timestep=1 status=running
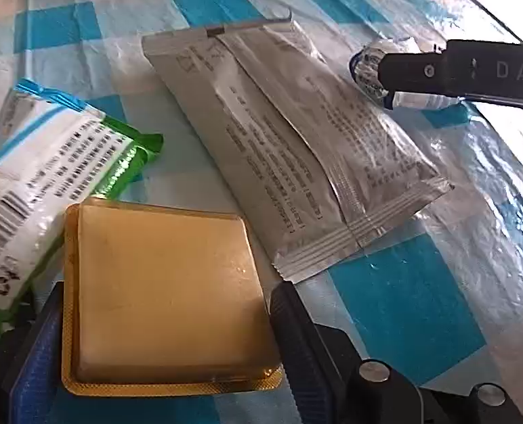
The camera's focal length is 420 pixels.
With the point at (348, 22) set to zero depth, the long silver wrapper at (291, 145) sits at -0.114 metres.
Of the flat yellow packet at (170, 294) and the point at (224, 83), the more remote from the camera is the point at (224, 83).
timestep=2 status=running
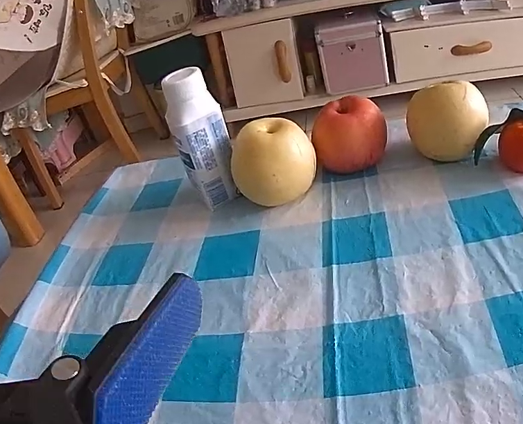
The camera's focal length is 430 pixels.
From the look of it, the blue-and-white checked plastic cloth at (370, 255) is 0.323 metres from the camera.
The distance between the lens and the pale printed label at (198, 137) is 0.386 metres.
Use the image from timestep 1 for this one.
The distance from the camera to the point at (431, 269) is 0.167 metres.
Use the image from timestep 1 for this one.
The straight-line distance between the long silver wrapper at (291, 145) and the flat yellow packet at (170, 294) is 0.089 metres.
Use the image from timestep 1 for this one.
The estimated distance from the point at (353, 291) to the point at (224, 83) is 0.107 metres.
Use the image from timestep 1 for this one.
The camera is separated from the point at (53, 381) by 0.085 metres.
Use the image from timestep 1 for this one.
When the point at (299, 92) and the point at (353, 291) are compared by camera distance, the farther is the point at (299, 92).
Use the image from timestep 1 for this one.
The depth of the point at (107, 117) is 0.166 metres.
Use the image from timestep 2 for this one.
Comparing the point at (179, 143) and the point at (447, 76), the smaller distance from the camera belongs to the point at (179, 143).
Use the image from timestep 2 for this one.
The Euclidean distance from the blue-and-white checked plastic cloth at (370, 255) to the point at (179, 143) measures 0.200 metres.
